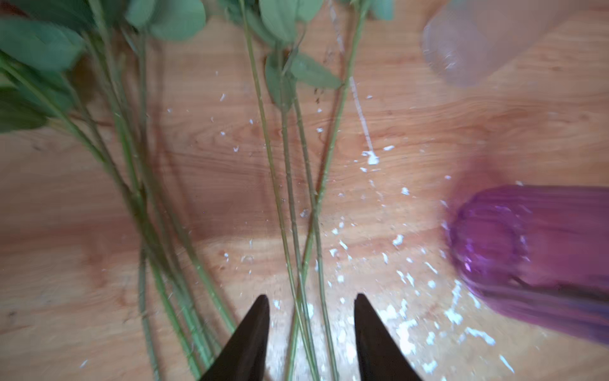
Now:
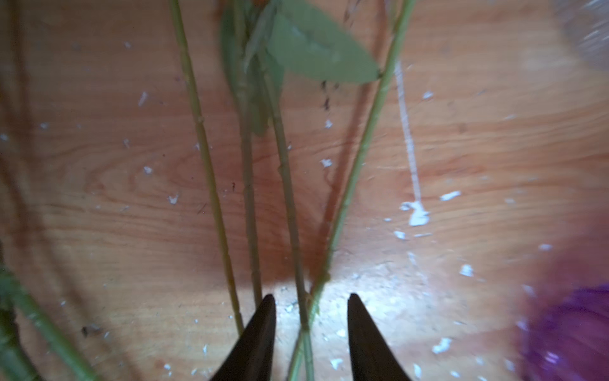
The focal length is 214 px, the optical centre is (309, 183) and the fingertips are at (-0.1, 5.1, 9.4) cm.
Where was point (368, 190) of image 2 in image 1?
[343, 144]
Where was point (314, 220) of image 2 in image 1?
[315, 161]
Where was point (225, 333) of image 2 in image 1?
[263, 231]
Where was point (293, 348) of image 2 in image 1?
[305, 241]
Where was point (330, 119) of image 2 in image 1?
[320, 108]
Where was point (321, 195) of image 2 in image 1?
[318, 147]
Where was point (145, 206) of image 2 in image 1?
[219, 153]
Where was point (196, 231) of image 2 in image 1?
[247, 167]
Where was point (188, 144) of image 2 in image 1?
[245, 120]
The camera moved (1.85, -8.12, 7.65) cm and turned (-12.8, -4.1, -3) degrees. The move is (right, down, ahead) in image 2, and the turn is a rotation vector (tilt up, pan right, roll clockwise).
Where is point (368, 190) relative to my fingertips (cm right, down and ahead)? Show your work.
Match in image 1: (343, 144)
Lens distortion: small
Corrected for the turn = (343, 144) rotated by (12.8, 4.1, 3) degrees = (365, 93)
Disparity in y = 93 - 190 = -97 px
Pixels from centre = 93 - 183 = -90 px
Depth = (focal length * move down - pixels from centre * move ahead) / disparity = (214 * (-8.12) - (-90) * 7.65) / (-97) = (-1737.68 - (-688.5)) / (-97) = -1049.18 / (-97) = 10.8 cm
Right of the camera = (x - centre x) * depth / focal length = (368 - 309) * 10.8 / 214 = 3.0 cm
Down from the camera = (y - centre y) * depth / focal length = (190 - 183) * 10.8 / 214 = 0.4 cm
Offset = (right, down, depth) - fingertips = (3.0, 0.4, 10.8) - (-0.1, 5.1, 9.4) = (3.1, -4.7, 1.4) cm
If I closed now, would that point be between the fingertips? no
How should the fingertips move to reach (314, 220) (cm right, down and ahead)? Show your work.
Match in image 1: (315, 161)
Lens distortion: small
Corrected for the turn = (315, 161) rotated by (12.8, 4.1, 3) degrees = (334, 111)
Disparity in y = 111 - 220 = -109 px
Pixels from centre = 111 - 183 = -72 px
Depth = (focal length * move down - pixels from centre * move ahead) / disparity = (214 * (-8.12) - (-72) * 7.65) / (-109) = (-1737.68 - (-550.8)) / (-109) = -1186.88 / (-109) = 10.9 cm
Right of the camera = (x - centre x) * depth / focal length = (314 - 309) * 10.9 / 214 = 0.3 cm
Down from the camera = (y - centre y) * depth / focal length = (220 - 183) * 10.9 / 214 = 1.9 cm
Offset = (right, down, depth) - fingertips = (0.3, 1.9, 10.9) - (-0.1, 5.1, 9.4) = (0.4, -3.2, 1.5) cm
If I closed now, would that point be between the fingertips? no
